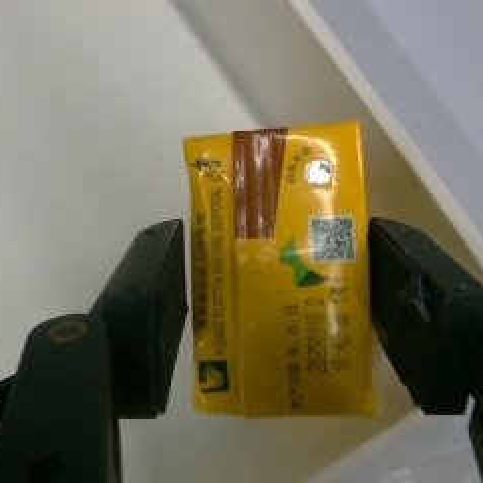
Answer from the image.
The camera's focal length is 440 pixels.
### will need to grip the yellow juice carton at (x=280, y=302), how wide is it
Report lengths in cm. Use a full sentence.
A gripper closing on the yellow juice carton at (x=280, y=302) needs an opening of about 3.9 cm.

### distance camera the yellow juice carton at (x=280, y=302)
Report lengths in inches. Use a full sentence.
The camera is separated from the yellow juice carton at (x=280, y=302) by 3.7 in.

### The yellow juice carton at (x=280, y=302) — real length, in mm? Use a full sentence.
Judging from the image, the yellow juice carton at (x=280, y=302) is about 66 mm long.

